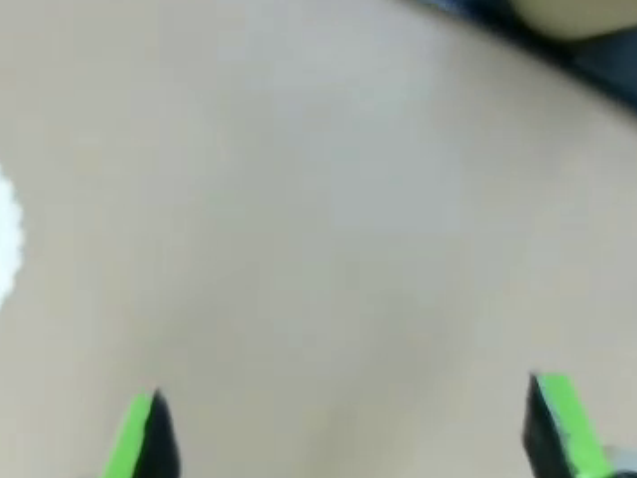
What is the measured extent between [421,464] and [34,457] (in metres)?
0.203

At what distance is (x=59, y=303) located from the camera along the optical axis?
305mm

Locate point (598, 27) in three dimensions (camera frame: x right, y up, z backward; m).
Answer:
(0.124, 0.091, -0.260)

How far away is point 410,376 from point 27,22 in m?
0.259

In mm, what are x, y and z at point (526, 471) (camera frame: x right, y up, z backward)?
(114, -129, -333)

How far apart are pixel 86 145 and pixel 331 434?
18.6 cm

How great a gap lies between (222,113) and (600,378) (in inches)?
9.52

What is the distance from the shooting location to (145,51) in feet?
0.967

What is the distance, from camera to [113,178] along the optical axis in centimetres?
30.0

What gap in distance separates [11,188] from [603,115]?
0.992 feet

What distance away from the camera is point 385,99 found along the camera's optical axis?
306mm

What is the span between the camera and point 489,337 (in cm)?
32.3

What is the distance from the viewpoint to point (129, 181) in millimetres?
301

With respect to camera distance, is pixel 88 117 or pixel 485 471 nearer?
pixel 88 117

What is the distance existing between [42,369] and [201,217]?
0.114 m

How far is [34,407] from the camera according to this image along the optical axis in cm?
30.9

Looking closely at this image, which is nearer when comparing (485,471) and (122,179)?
(122,179)

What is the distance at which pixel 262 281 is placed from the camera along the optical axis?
12.24 inches

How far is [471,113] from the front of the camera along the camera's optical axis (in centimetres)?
30.9

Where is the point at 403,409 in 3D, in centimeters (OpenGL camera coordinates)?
(4.3, -8.6, -32.3)
